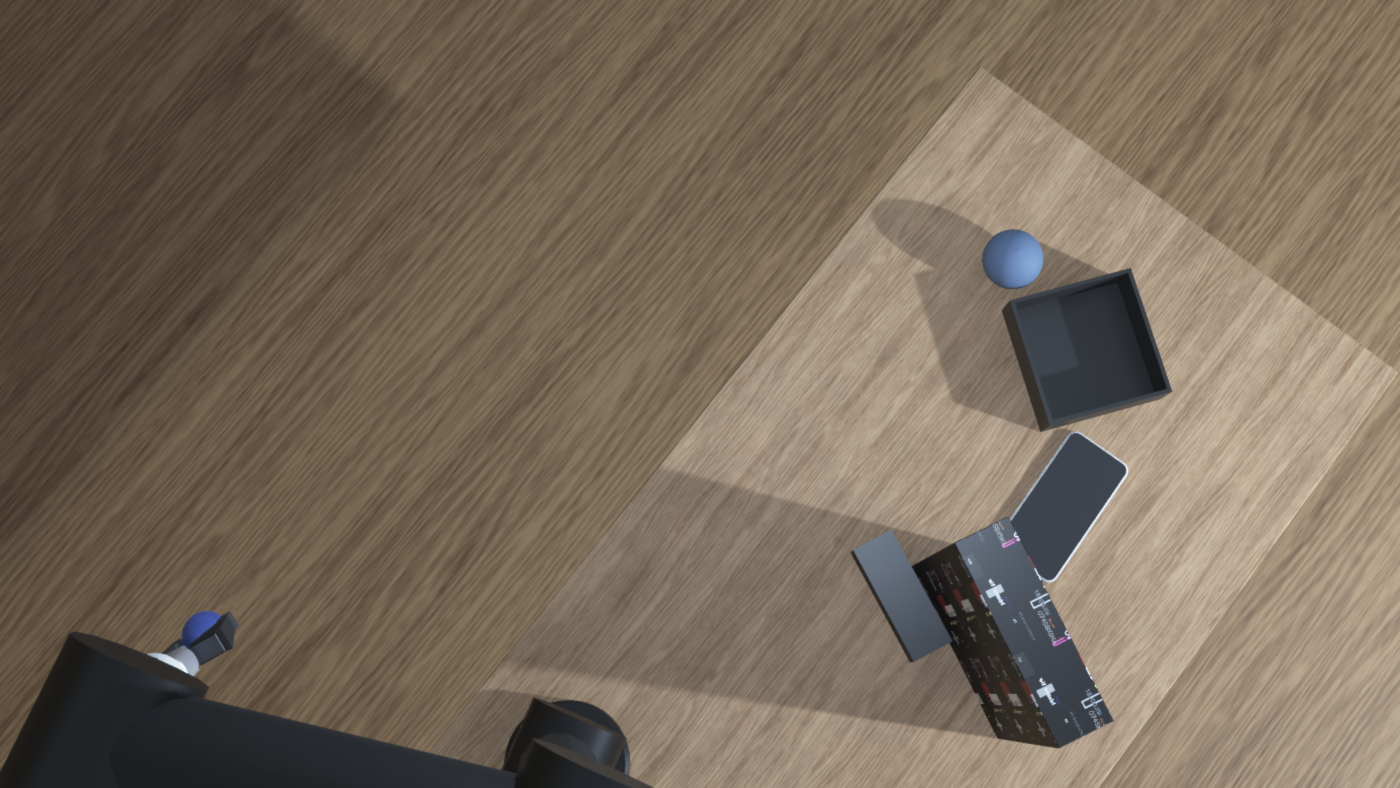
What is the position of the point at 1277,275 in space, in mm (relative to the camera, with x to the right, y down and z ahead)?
(1011, -208, 2738)

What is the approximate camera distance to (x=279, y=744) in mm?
1003

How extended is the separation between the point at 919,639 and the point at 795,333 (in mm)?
365

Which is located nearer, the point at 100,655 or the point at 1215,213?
the point at 100,655

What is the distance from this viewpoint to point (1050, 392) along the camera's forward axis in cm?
174.4

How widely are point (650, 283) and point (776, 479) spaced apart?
1054 mm

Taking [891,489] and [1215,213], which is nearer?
[891,489]

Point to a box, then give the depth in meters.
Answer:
(1011, 639), 1.416 meters

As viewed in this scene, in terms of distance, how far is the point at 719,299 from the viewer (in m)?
2.72

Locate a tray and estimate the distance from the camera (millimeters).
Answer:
(1086, 349), 1754 millimeters

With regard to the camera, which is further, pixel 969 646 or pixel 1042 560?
pixel 1042 560

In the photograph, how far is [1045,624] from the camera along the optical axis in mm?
1419

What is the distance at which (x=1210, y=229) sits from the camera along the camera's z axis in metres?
2.75

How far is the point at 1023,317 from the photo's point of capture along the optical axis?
1.76 m

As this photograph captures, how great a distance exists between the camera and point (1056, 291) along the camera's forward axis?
5.646ft

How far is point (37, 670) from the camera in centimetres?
259.6

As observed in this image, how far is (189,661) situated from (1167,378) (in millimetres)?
1055

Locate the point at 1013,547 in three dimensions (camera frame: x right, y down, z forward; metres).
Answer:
(0.287, 0.141, 1.431)

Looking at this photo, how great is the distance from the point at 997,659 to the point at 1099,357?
43.1 cm
